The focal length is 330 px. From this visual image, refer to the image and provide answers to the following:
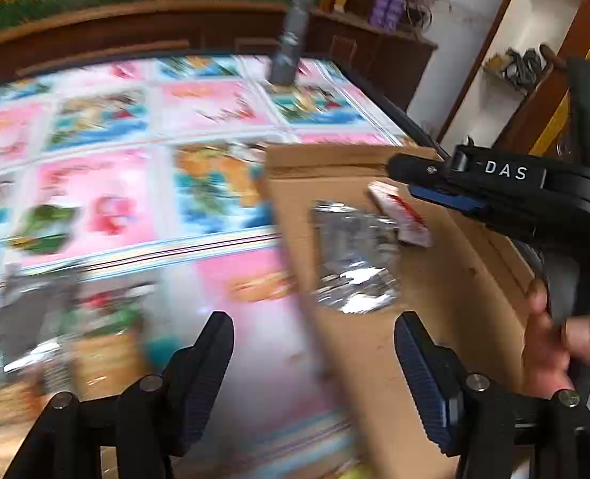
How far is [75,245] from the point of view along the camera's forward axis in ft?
0.688

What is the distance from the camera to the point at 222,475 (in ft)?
0.461

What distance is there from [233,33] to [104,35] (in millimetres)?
497

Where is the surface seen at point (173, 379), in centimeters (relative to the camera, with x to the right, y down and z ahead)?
(-3.2, 3.7, 7.7)

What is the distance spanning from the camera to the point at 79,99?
0.335m

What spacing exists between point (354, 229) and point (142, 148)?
0.224 metres

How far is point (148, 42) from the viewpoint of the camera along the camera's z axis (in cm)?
93.1

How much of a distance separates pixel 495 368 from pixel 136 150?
37.8 cm

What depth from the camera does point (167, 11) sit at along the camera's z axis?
2.874 ft

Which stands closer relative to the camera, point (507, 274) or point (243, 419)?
point (243, 419)

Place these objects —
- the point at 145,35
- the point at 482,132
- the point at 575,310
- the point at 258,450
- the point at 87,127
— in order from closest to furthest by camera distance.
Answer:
the point at 575,310 < the point at 258,450 < the point at 87,127 < the point at 145,35 < the point at 482,132

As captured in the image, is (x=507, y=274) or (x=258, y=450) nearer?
(x=258, y=450)

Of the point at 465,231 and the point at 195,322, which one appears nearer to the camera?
the point at 195,322

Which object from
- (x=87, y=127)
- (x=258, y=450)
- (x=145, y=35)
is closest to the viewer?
(x=258, y=450)

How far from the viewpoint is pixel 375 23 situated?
1.194 m

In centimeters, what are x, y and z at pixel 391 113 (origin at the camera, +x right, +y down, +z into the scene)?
(14.9, -19.8, 47.2)

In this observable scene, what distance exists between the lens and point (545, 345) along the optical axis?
0.121 m

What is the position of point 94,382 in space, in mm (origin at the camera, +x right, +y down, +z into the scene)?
(-92, 66, 119)

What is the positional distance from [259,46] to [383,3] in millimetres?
588

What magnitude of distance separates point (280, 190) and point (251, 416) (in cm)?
19.2

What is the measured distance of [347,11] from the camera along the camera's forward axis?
4.201 ft

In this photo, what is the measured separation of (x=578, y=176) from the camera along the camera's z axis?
3.64 inches

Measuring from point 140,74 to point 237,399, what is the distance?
44.5cm
